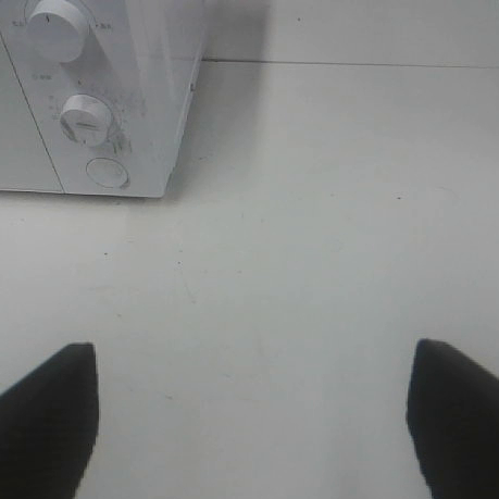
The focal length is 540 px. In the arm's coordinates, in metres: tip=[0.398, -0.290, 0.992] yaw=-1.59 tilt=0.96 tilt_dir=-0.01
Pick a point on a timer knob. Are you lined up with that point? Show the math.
Timer knob: pixel (86, 119)
Spot straight below the gripper: below the picture
Error right in the picture ≈ -0.120 m
Error up in the picture ≈ 0.263 m
Picture right, in the arm's axes = (cos(yaw), sin(yaw)) = (cos(-1.59), sin(-1.59)) = (-0.019, -1.000)
Picture up, in the arm's axes = (-sin(yaw), cos(yaw)) = (1.000, -0.019)
Move = error right × picture right + error up × picture up = -0.120 × (-0.019, -1.000) + 0.263 × (1.000, -0.019) = (0.265, 0.115) m
Target = tip + move = (0.398, -0.290) + (0.265, 0.115) = (0.663, -0.175) m
Distance to move = √(0.265² + 0.115²) = 0.289 m
Lined up (within 0.02 m)? 0.289 ≥ 0.02, so no
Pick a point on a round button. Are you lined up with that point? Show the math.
Round button: pixel (103, 171)
Spot straight below the gripper: below the picture
Error right in the picture ≈ -0.124 m
Error up in the picture ≈ 0.274 m
Picture right, in the arm's axes = (cos(yaw), sin(yaw)) = (cos(-1.59), sin(-1.59)) = (-0.019, -1.000)
Picture up, in the arm's axes = (-sin(yaw), cos(yaw)) = (1.000, -0.019)
Move = error right × picture right + error up × picture up = -0.124 × (-0.019, -1.000) + 0.274 × (1.000, -0.019) = (0.276, 0.119) m
Target = tip + move = (0.398, -0.290) + (0.276, 0.119) = (0.674, -0.171) m
Distance to move = √(0.276² + 0.119²) = 0.301 m
Lined up (within 0.02 m)? 0.301 ≥ 0.02, so no
